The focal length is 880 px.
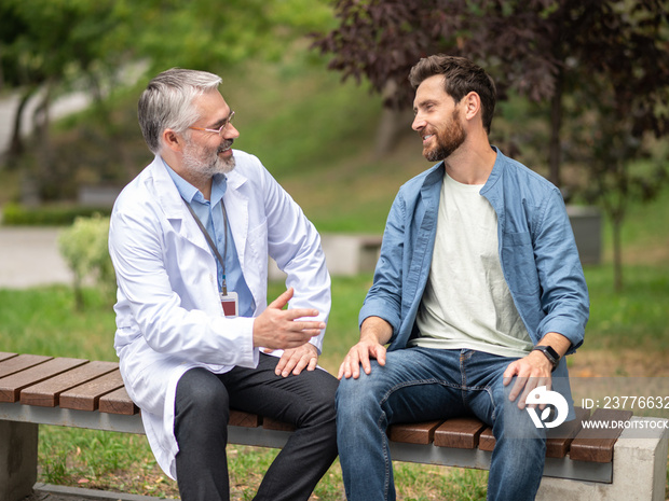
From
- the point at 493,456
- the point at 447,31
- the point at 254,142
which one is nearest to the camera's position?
the point at 493,456

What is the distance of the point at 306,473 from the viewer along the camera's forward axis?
3021 mm

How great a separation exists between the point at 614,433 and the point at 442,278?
0.81 metres

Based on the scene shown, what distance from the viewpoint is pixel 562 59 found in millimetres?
5803

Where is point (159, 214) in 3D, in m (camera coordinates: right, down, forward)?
(-0.65, -0.13, 3.26)

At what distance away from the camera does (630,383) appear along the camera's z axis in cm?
607

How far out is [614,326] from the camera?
822 centimetres

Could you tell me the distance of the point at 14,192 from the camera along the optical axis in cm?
2624

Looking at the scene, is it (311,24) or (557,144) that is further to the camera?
(311,24)

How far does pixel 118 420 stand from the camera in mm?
3382

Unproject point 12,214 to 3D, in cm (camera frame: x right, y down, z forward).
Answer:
(-733, -81, 1999)

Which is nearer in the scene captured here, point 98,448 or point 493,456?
point 493,456

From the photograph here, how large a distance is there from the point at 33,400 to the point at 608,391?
12.2 ft

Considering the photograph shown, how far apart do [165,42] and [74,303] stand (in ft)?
22.9

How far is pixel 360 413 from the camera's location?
2889mm

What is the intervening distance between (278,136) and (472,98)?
27.9m

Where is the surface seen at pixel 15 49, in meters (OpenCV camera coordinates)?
(-8.37, -5.30, 23.07)

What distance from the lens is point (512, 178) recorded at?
327 cm

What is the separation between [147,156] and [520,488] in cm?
2692

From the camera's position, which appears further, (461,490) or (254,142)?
(254,142)

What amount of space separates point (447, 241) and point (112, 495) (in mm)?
1936

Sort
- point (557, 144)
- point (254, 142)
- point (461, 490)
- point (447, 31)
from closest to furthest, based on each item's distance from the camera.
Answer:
point (461, 490) < point (447, 31) < point (557, 144) < point (254, 142)

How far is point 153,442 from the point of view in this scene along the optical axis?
317 centimetres
